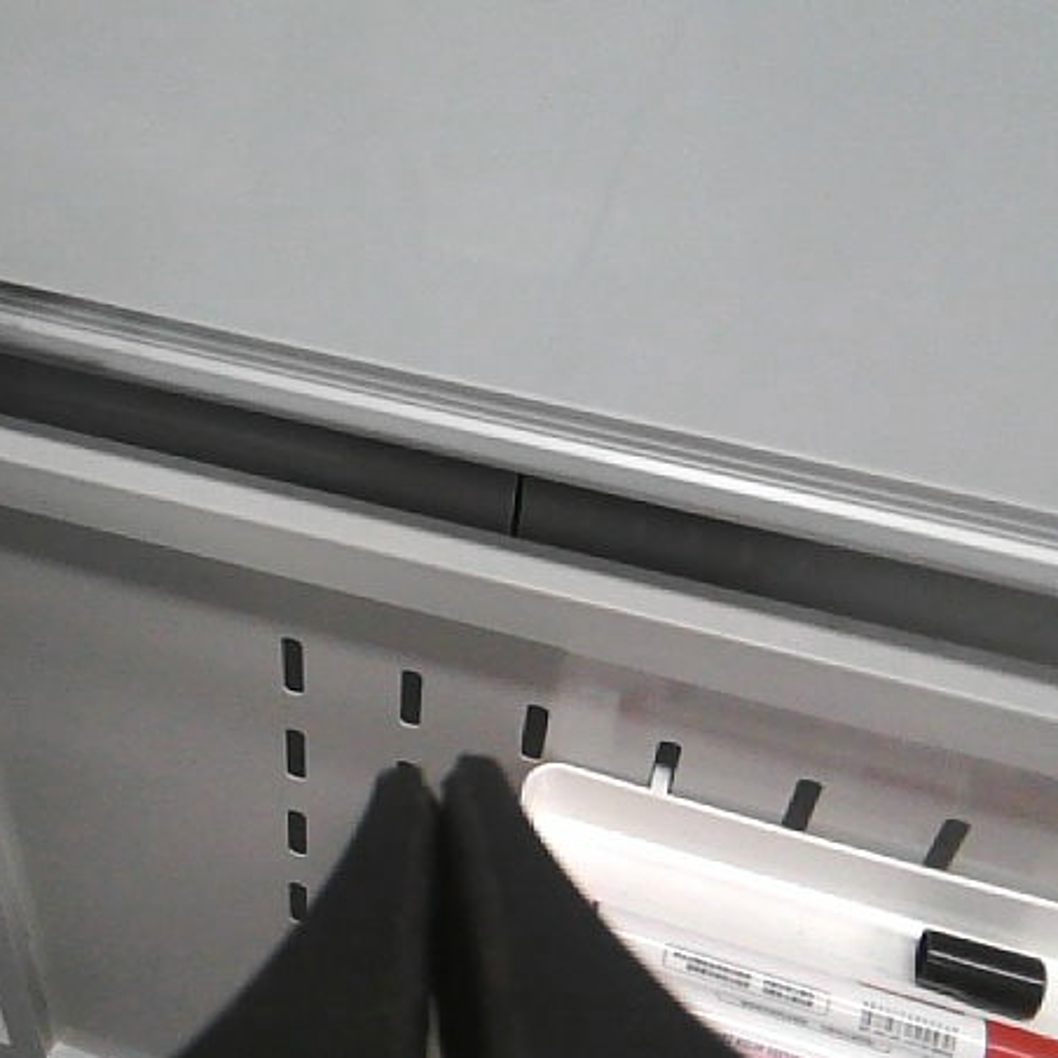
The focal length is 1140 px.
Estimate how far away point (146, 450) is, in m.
0.336
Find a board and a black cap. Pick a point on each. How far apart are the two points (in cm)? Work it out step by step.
Board: pixel (628, 211), depth ≈ 24.4 cm
Black cap: pixel (979, 965), depth ≈ 32.0 cm
Difference across the image ≈ 21.7 cm
Depth difference = 32.0 - 24.4 = 7.6 cm
Total distance = sqrt(difference across the image^2 + depth difference^2) = sqrt(21.7^2 + 7.6^2) = 23.0 cm
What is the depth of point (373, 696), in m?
0.364
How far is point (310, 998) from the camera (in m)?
0.073
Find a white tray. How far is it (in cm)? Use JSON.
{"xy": [792, 900], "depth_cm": 34.0}
